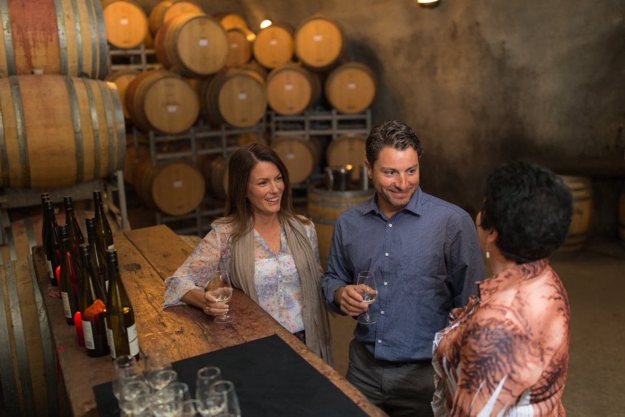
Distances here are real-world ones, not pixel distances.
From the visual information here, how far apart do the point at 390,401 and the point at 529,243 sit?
1.12 metres

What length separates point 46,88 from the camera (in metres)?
3.68

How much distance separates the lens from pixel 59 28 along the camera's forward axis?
380cm

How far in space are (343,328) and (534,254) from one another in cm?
352

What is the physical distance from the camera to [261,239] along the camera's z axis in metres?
2.50

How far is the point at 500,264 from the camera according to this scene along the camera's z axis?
1.53 meters

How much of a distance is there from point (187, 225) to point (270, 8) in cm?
474

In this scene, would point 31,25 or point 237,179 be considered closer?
point 237,179

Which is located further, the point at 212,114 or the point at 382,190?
the point at 212,114

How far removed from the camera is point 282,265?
247 centimetres

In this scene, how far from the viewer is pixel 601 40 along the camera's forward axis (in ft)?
18.7

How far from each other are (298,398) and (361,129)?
22.7ft

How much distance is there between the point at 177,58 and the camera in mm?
6480

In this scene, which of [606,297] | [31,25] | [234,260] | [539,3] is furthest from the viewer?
[539,3]

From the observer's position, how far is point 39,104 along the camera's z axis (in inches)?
143

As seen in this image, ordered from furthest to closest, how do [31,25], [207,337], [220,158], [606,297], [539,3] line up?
[220,158]
[539,3]
[606,297]
[31,25]
[207,337]

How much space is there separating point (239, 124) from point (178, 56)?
113 centimetres

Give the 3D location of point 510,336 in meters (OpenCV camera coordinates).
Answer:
(0.51, 0.33, 1.36)

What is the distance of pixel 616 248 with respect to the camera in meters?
6.05

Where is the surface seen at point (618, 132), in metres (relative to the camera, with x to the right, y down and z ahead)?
(3.31, -0.82, 5.77)

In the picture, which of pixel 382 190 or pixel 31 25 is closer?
pixel 382 190

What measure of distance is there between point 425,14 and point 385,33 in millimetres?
863

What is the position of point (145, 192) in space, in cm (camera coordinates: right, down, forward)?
(-206, -20, 659)
